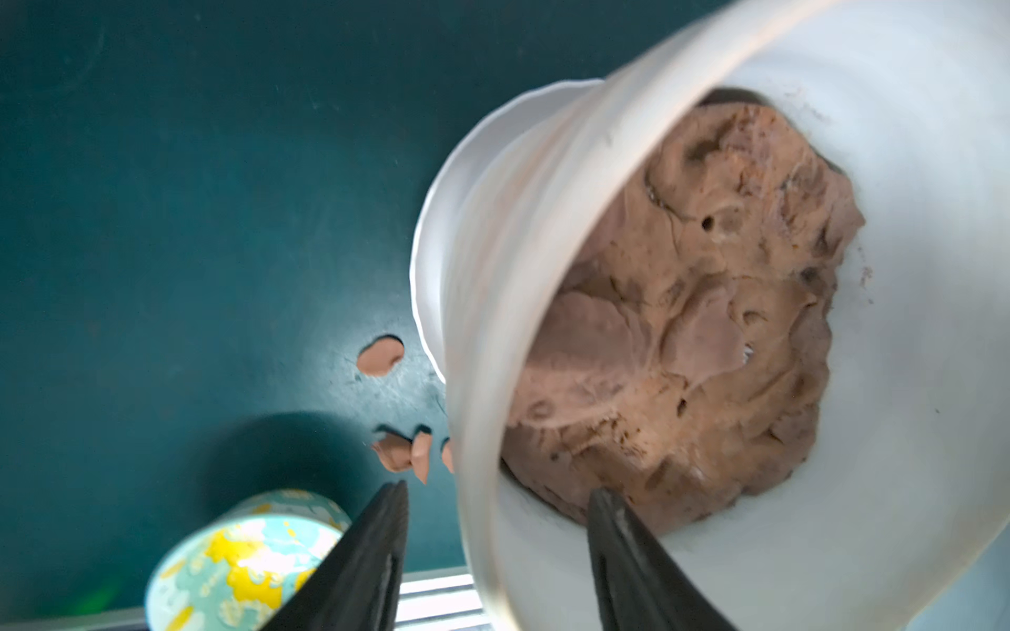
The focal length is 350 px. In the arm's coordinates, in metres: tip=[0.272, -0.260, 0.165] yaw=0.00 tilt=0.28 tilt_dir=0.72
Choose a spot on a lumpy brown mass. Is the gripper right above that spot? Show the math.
Lumpy brown mass: pixel (675, 377)
Going straight down, the gripper lands at: (452, 320)
Offset right in the image ≈ 0.082 m
Offset up in the image ≈ 0.009 m (measured parallel to the ground, though from here the point appears below the landing spot)
Image right, in the arm's axes = (cos(yaw), sin(yaw)) = (cos(0.00), sin(0.00)) = (1.000, 0.000)
Image up, in the arm's axes = (-sin(yaw), cos(yaw)) = (0.000, 1.000)
Move = offset right * image right + offset up * image up = 0.082 * (1.000, 0.000) + 0.009 * (0.000, 1.000) = (0.082, 0.009) m
Goal = tip + move = (0.272, -0.260) + (0.082, 0.009) = (0.354, -0.251) m
Distance to move = sqrt(0.082^2 + 0.009^2) = 0.082 m
Lined up (within 0.02 m)? 0.082 >= 0.02, so no
